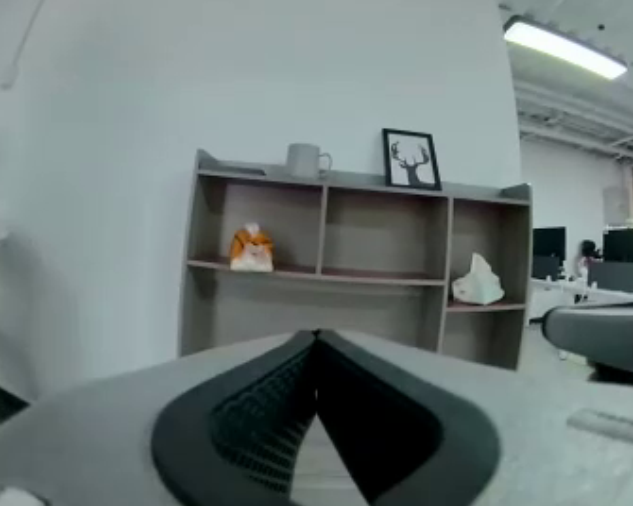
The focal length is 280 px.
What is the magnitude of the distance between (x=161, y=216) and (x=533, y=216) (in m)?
4.375

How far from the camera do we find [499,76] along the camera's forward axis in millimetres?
764

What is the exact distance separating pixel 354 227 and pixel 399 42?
63.6 cm

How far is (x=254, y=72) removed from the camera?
73.9 cm

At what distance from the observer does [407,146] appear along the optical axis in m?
0.740

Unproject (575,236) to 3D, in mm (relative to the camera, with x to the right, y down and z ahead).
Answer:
(3884, -63, 3423)

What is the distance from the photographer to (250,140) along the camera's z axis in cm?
75.3

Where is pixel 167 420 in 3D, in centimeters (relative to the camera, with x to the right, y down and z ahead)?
(-3.3, 3.9, 5.9)

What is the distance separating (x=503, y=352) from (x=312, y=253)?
632mm

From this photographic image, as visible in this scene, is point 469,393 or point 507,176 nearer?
point 469,393

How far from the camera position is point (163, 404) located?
6.5 centimetres

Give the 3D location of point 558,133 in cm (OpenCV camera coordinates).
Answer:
(351.1, -157.1, 308.8)

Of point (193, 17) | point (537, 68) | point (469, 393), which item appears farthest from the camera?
point (537, 68)

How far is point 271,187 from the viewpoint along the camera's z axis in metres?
0.760

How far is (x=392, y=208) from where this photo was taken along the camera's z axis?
771 millimetres

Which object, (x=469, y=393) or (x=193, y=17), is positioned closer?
(x=469, y=393)

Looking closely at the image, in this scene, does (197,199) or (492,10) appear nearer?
(197,199)

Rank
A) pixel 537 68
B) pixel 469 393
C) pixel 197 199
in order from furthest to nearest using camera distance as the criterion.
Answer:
pixel 537 68 → pixel 197 199 → pixel 469 393

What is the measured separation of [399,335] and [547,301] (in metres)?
3.792

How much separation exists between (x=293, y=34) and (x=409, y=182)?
59.9 cm

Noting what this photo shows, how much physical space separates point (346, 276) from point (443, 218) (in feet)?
0.937

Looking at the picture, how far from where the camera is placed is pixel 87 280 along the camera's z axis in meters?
0.762

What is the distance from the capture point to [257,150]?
0.756 metres
